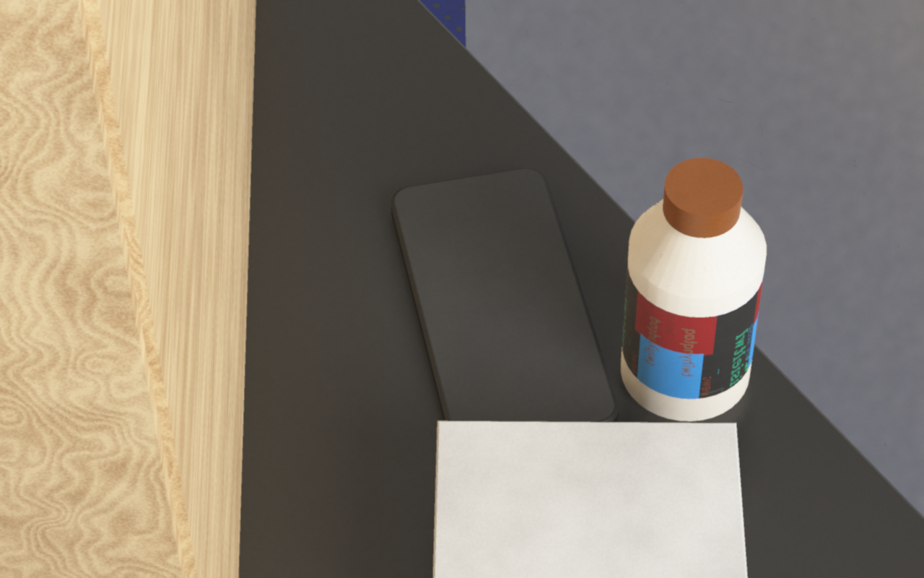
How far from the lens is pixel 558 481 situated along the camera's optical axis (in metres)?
0.900

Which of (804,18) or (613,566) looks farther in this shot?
(804,18)

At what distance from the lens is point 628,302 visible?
0.945m

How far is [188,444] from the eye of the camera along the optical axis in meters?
0.749

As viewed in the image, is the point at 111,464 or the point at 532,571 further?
the point at 532,571

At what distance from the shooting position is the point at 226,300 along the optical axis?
0.911 m

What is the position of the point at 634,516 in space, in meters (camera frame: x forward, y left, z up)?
(0.889, -0.065, -0.086)

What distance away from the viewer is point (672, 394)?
959 millimetres

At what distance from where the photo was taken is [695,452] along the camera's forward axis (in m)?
0.908

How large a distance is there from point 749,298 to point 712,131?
623mm

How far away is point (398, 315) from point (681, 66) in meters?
0.572

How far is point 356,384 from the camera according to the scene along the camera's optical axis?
3.233 ft

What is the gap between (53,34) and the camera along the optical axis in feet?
1.868

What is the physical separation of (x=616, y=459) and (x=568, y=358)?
0.282 ft

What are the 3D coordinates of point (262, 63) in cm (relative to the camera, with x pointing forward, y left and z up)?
(110.8, 9.4, 10.6)

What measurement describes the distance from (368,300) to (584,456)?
151 millimetres

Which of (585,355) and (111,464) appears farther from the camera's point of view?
(585,355)

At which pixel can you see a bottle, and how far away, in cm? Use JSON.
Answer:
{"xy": [692, 295], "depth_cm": 91.1}
